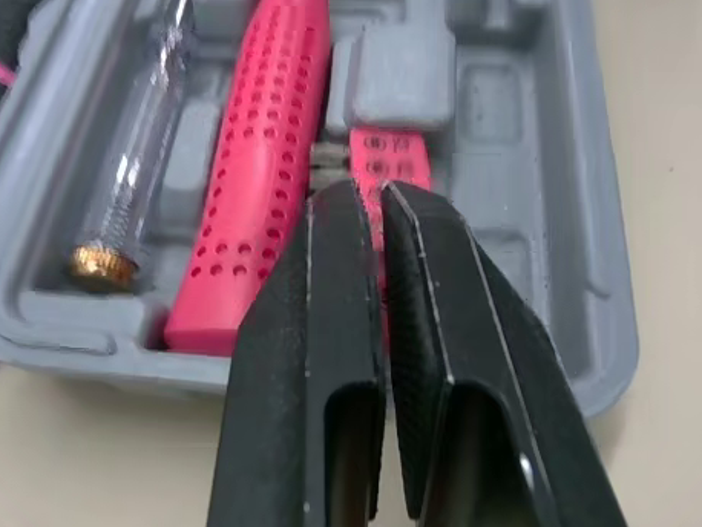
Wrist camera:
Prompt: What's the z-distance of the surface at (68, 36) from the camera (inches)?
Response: around 5.3 in

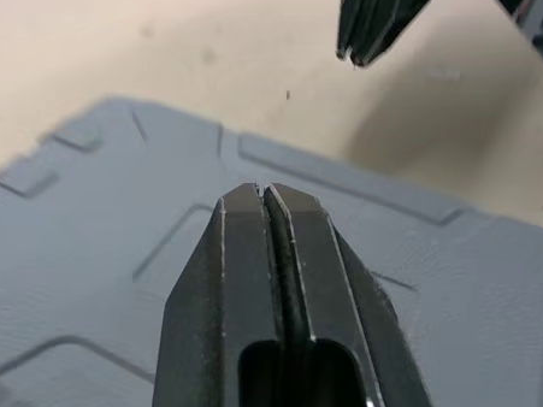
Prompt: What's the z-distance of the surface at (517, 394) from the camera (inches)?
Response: around 3.8 in

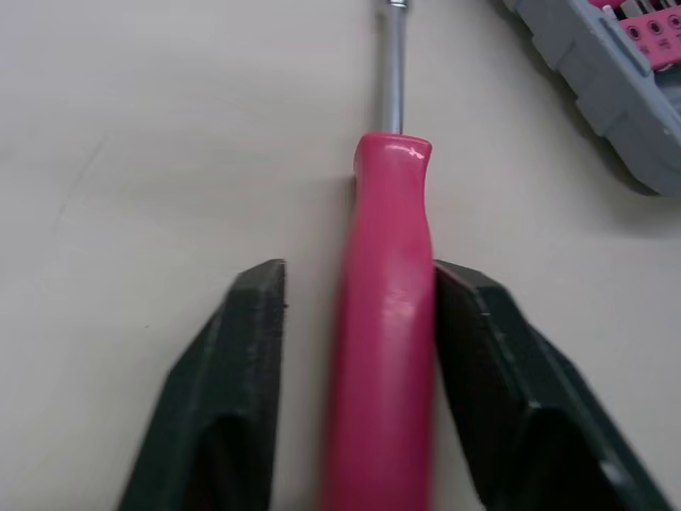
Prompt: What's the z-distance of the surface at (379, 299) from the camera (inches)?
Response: around 3.3 in

